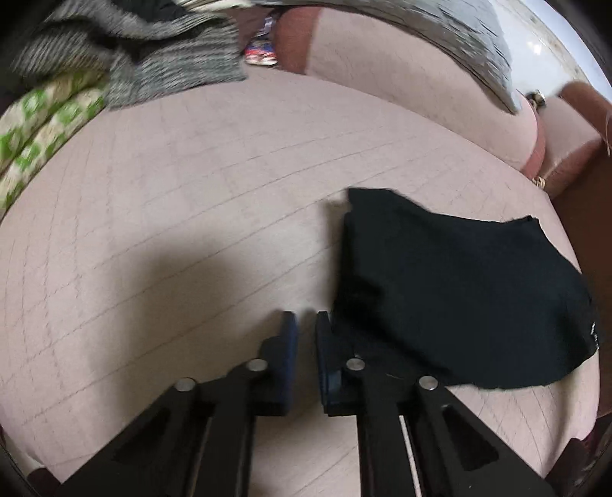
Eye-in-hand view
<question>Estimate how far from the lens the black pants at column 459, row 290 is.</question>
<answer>I'd say 15.7 centimeters.</answer>
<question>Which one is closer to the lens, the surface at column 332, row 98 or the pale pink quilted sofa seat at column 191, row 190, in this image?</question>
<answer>The pale pink quilted sofa seat at column 191, row 190 is the nearer one.</answer>
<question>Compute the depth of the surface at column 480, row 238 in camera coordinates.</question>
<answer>It's roughly 19.9 centimeters from the lens.</answer>
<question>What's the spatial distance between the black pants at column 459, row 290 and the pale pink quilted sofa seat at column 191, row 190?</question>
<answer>Straight line: 22.9 centimeters.</answer>
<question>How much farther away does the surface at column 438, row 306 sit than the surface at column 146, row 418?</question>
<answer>Just about 10.1 centimeters.</answer>
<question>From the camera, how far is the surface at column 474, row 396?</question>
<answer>It's roughly 12.2 centimeters from the lens.</answer>
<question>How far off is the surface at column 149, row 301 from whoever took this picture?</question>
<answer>Somewhere near 12.0 centimeters.</answer>
